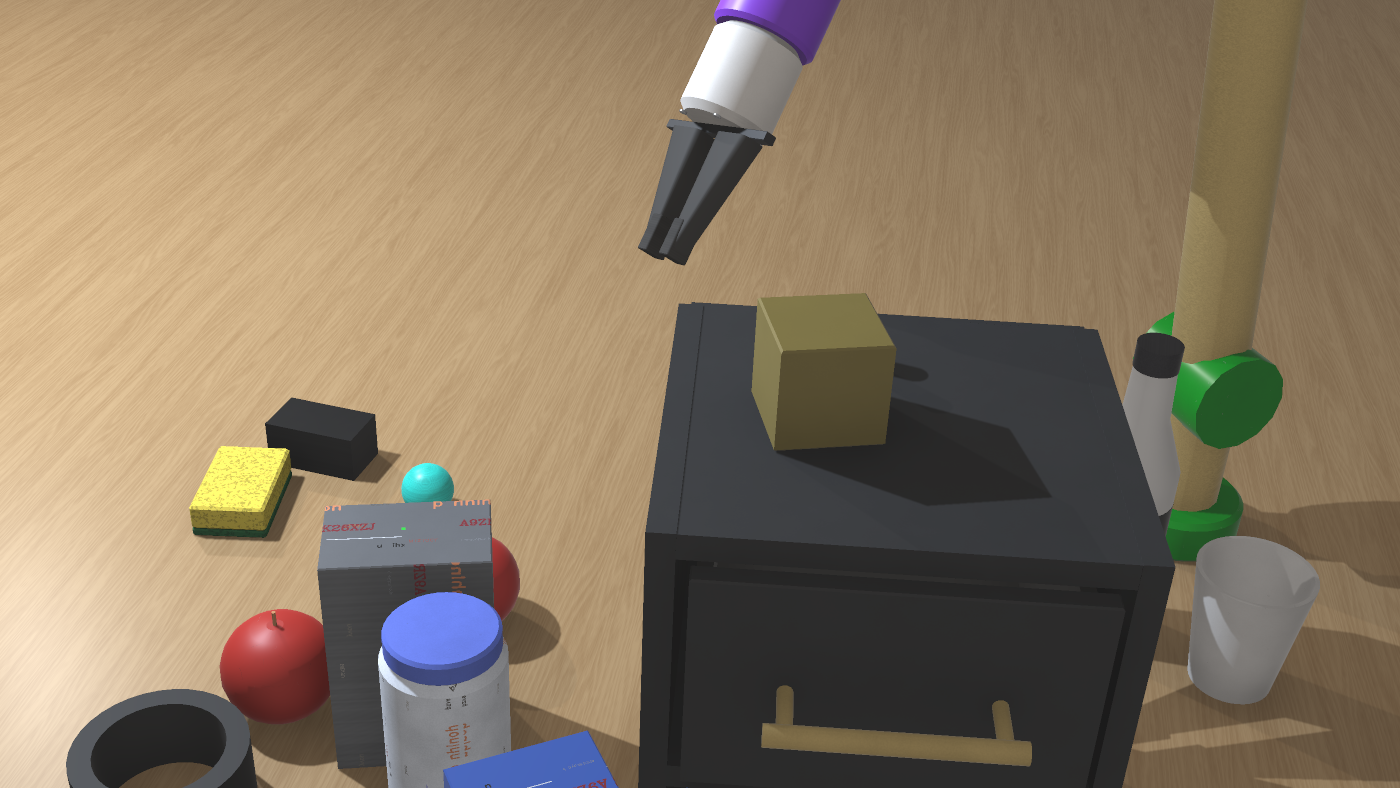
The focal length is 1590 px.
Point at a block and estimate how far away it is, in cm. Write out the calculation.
Pixel: (822, 371)
Edges: (821, 295), (827, 447)
Apparent size = √((827 − 821)² + (447 − 295)²) = 152 px
True size ≈ 7.7 cm
Distance from the camera = focal length × true size ÷ apparent size = 1590 × 7.7 ÷ 152 = 80.5 cm
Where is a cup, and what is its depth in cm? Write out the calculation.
Pixel: (1242, 630)
Edges: (1200, 688), (1273, 542)
Apparent size = √((1273 − 1200)² + (688 − 542)²) = 163 px
True size ≈ 11.1 cm
Distance from the camera = focal length × true size ÷ apparent size = 1590 × 11.1 ÷ 163 = 108.3 cm
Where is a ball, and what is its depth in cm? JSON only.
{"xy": [427, 484], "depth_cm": 119.9}
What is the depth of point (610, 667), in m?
1.08
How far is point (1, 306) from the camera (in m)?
1.48
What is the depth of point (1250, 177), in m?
1.06
